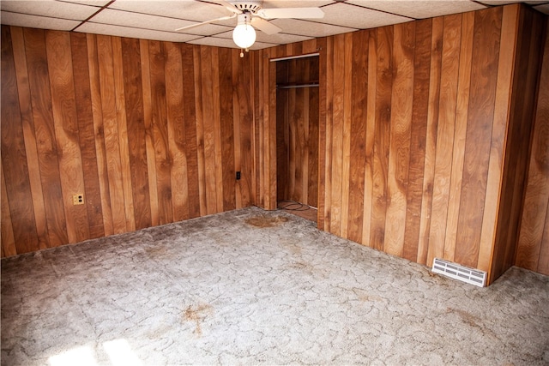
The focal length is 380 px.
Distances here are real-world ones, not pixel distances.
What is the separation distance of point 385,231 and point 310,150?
6.54 feet

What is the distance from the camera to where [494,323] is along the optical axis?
8.61 feet

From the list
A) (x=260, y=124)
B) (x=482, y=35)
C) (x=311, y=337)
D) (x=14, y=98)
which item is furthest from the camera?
(x=260, y=124)

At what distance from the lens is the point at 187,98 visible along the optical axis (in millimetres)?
4703

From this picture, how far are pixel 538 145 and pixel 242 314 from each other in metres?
2.86

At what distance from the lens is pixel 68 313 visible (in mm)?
2770

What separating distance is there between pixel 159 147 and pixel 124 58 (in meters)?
1.05

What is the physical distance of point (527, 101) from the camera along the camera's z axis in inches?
123

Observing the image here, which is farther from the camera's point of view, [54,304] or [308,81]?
[308,81]

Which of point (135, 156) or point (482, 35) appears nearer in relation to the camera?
point (482, 35)

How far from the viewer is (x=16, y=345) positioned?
7.86 ft

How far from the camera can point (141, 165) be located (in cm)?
445

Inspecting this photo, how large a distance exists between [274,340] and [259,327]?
17 centimetres

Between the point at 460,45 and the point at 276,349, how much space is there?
2693mm

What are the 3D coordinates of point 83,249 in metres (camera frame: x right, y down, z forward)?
(-1.98, 0.69, 3.96)

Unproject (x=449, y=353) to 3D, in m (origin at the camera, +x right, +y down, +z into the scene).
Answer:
(1.06, 1.04, 2.31)

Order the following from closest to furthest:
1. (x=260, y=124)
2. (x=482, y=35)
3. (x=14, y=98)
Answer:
(x=482, y=35), (x=14, y=98), (x=260, y=124)

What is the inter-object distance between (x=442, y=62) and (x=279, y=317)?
96.5 inches

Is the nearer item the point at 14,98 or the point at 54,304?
the point at 54,304

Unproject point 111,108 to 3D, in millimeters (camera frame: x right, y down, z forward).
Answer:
(-1779, -813, 4152)

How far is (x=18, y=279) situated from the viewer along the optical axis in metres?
3.29

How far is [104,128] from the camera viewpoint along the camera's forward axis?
163 inches

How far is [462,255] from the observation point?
327 cm
